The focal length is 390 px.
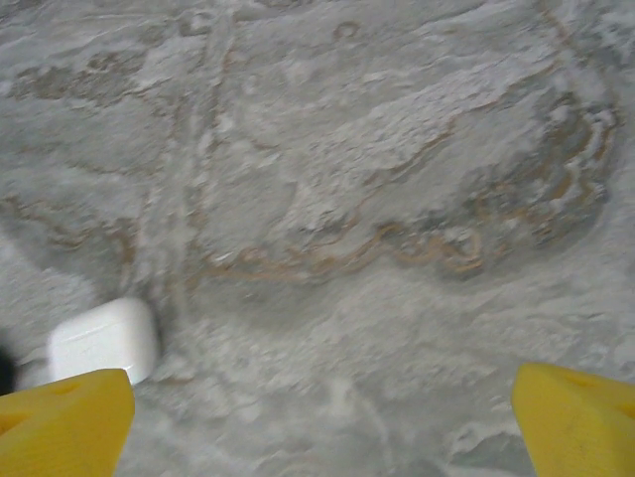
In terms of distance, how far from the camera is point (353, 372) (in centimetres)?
17.6

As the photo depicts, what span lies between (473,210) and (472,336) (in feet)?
0.18

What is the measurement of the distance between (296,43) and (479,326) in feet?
0.60

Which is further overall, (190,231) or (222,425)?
(190,231)

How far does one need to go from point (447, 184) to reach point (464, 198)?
1.0 centimetres

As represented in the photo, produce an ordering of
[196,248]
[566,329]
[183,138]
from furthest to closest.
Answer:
[183,138], [196,248], [566,329]

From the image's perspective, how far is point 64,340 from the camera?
0.654ft

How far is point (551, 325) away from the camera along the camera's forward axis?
0.16 meters

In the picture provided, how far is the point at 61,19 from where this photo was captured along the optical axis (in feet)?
0.96

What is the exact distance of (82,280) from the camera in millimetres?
231

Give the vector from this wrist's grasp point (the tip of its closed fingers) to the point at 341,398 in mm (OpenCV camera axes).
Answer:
(9, 37, 81)

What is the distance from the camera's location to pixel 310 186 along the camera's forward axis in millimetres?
203

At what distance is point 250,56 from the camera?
0.23 metres

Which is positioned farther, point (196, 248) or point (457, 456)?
point (196, 248)

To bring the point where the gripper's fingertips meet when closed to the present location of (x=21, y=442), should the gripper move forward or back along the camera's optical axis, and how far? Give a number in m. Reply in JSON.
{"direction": "back", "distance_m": 0.031}

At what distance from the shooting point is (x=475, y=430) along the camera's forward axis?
15.7 centimetres

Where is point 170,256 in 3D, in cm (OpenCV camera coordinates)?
(-8.4, 1.0, 21.7)

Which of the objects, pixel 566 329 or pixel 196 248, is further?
pixel 196 248

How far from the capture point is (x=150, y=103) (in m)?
0.25

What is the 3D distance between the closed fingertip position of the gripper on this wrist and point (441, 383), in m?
0.09

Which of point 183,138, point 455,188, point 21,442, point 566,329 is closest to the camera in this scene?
point 21,442

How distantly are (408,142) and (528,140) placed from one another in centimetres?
5.4

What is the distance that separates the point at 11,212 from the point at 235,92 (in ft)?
0.58

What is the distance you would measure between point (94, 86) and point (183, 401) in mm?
219

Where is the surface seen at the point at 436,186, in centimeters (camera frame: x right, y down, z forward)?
(5.6, -2.5, 18.5)

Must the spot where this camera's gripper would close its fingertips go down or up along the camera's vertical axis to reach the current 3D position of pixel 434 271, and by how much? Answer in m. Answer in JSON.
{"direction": "up", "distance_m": 0.021}

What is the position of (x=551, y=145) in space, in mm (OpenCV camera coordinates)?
(105, -42, 174)
